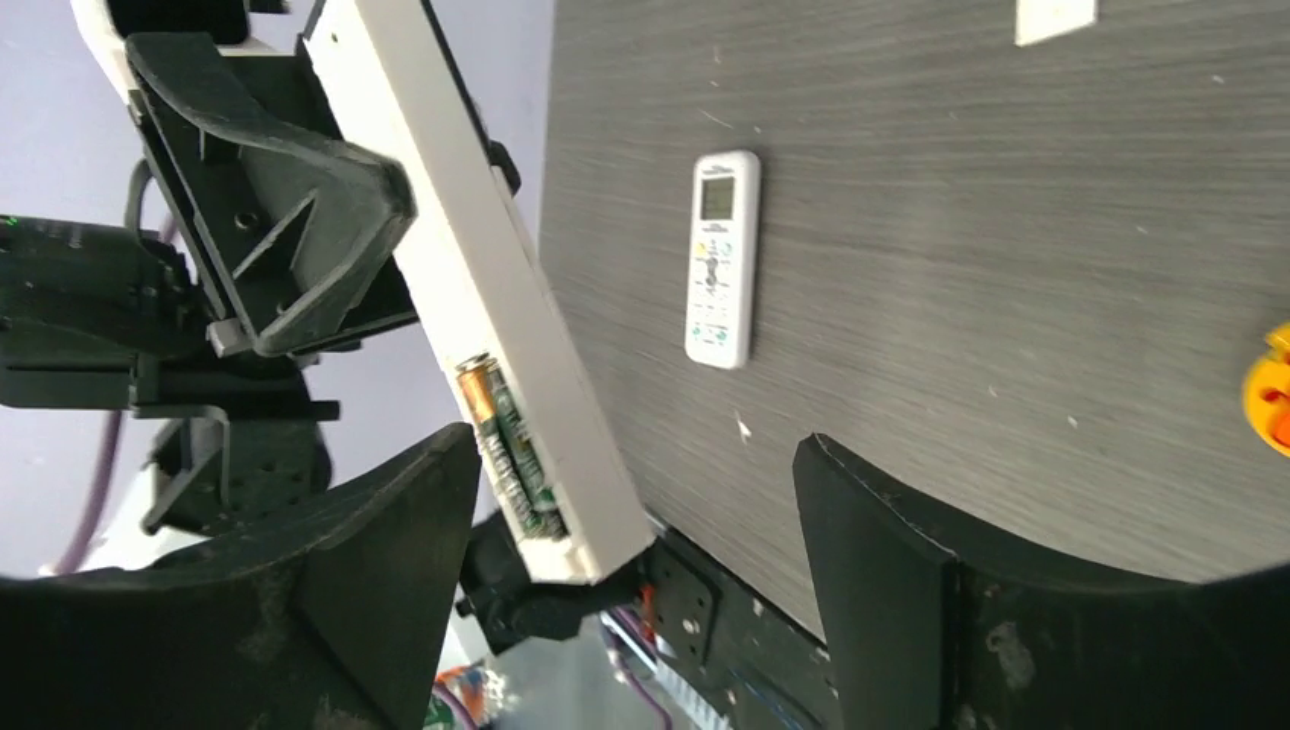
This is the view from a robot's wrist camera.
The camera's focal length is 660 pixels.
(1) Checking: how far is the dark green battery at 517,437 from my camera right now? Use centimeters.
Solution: 14.9
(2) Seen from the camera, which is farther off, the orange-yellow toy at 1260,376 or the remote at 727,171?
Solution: remote
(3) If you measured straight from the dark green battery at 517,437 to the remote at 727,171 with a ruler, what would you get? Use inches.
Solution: 11.5
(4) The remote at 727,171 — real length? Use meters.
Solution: 0.130
